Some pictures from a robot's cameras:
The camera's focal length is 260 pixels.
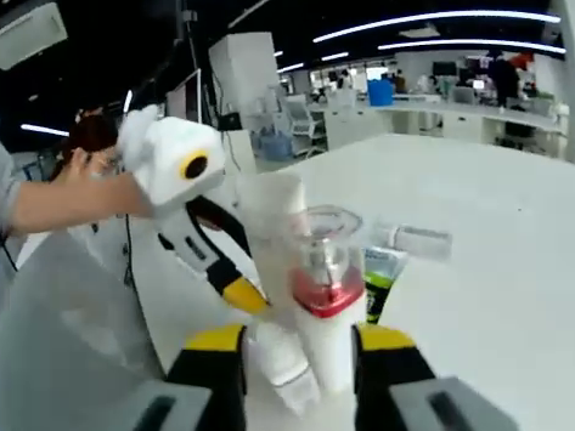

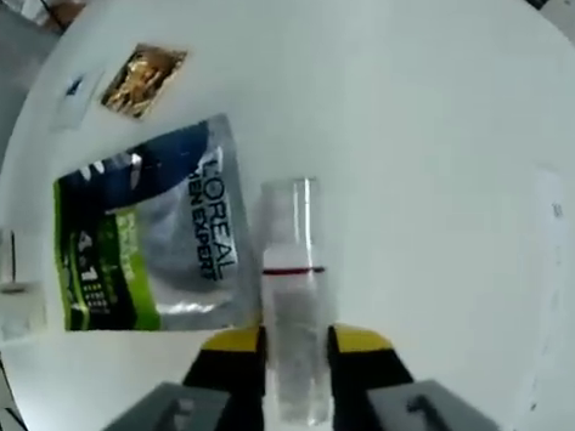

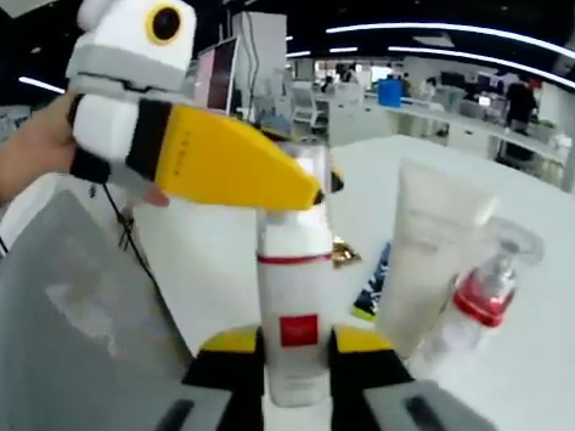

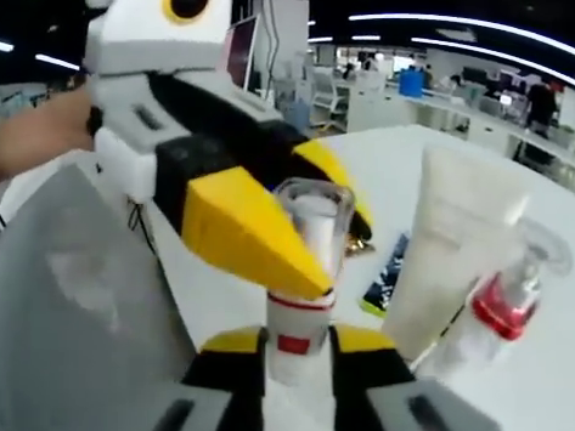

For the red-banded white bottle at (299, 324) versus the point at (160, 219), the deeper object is the point at (160, 219).
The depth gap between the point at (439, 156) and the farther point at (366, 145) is 0.621 m.
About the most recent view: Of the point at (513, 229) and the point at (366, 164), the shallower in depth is the point at (513, 229).
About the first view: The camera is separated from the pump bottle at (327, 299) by 0.131 m.
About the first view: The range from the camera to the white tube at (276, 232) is 0.158 m.
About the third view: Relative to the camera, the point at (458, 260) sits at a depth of 0.123 m.
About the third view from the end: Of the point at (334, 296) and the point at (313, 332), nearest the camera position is the point at (313, 332).
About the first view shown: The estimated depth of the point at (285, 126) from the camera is 3.717 m.
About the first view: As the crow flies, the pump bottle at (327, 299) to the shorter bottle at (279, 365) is 0.058 m.
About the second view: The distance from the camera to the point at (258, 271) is 0.129 m.
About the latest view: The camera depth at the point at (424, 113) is 2.548 m.
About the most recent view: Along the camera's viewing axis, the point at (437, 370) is 0.096 m out.
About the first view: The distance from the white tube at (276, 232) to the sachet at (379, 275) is 0.206 m.
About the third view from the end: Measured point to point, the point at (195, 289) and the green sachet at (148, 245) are 0.037 m apart.
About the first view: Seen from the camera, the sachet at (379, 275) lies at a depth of 0.308 m.
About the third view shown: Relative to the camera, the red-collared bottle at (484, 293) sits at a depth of 0.106 m.
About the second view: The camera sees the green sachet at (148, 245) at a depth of 0.129 m.
